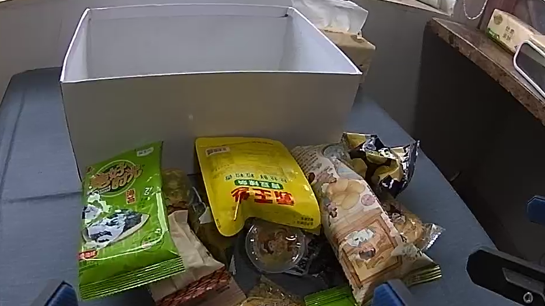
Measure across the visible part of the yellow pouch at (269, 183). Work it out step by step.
Real size: about 8.5 cm
Edges: (204, 187), (308, 182)
Apparent size = sqrt((308 - 204)^2 + (187 - 182)^2) = 104 px
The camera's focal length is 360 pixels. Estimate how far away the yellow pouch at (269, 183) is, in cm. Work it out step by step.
Depth = focal length * real size / apparent size = 360 * 8.5 / 104 = 29.4 cm
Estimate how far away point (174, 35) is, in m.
0.459
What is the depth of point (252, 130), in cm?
35.3
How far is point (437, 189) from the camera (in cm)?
40.4
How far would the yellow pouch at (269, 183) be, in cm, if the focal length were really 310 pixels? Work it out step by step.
Depth = focal length * real size / apparent size = 310 * 8.5 / 104 = 25.3 cm
